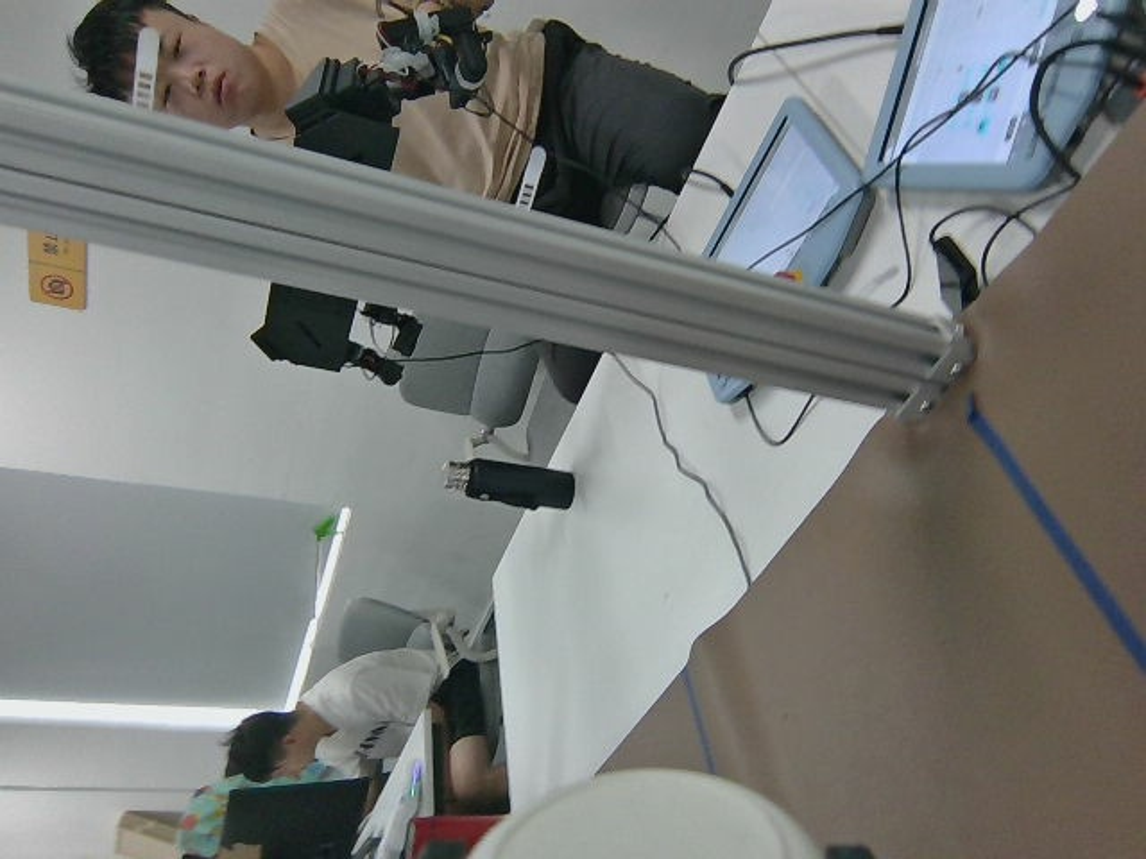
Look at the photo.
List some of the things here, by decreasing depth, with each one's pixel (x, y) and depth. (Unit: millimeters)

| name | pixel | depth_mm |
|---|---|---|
| gray tablet monitor | [801, 204] | 885 |
| gray tablet monitor | [955, 110] | 691 |
| aluminum extrusion bar | [104, 170] | 372 |
| white round object | [634, 813] | 182 |

